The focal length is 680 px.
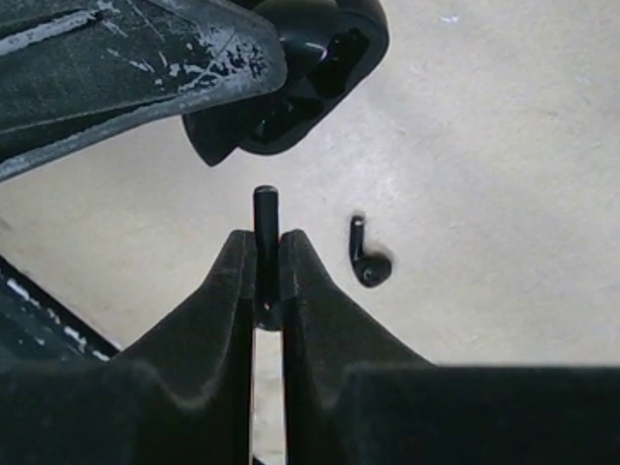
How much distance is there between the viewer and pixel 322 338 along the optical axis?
86 mm

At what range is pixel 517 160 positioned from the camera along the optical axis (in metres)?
0.272

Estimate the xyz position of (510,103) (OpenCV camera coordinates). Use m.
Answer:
(0.077, -0.050, 0.260)

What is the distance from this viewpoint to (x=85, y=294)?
1.134 feet

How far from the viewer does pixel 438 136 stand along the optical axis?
10.69 inches

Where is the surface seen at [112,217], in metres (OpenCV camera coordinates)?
(-0.094, -0.008, 0.318)

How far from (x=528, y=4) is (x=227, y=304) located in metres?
0.193

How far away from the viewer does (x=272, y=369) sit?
0.125 m

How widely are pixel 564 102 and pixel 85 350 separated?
0.865 ft

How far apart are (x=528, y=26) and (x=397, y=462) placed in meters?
0.241

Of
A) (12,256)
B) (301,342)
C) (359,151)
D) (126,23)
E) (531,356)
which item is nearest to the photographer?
(301,342)

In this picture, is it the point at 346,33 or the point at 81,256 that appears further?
the point at 81,256

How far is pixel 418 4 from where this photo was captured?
24.6 cm

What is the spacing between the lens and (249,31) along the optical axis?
0.388 ft

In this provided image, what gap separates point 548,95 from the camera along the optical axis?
256mm

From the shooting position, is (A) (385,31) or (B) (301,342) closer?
(B) (301,342)

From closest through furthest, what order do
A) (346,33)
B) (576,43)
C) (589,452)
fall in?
(589,452), (346,33), (576,43)

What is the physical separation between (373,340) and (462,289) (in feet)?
0.751

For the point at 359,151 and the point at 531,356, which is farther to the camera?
the point at 531,356

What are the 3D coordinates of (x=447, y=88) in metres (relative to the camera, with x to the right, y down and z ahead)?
(0.053, -0.056, 0.261)

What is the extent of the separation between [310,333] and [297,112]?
8.4 cm

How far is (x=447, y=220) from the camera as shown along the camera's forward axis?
290mm
